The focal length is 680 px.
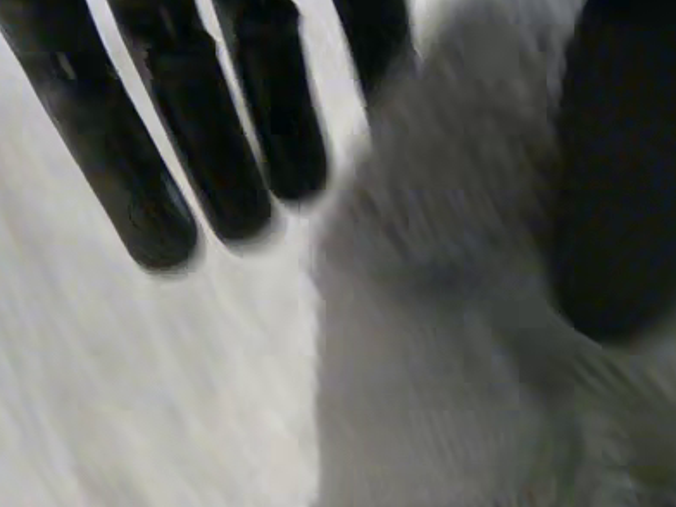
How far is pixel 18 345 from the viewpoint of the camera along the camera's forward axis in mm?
534

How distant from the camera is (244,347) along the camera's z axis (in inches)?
24.85

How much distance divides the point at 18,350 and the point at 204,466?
0.185 m

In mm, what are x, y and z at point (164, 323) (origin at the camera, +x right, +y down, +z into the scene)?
(-152, 62, 596)

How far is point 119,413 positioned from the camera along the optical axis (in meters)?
0.566

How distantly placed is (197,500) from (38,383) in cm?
16.9

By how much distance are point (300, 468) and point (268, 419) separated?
0.193 feet

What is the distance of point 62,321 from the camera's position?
0.554 m

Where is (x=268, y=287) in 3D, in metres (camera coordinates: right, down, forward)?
(-0.067, 0.033, 0.652)

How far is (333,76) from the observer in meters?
0.726

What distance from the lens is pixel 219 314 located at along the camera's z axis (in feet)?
2.047

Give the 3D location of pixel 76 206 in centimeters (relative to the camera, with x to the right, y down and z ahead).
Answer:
(-21.8, -3.9, 57.3)

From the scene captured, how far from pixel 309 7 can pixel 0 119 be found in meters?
0.331

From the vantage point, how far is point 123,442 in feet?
1.851

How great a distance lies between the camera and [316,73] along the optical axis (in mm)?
716

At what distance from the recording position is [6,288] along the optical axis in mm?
536
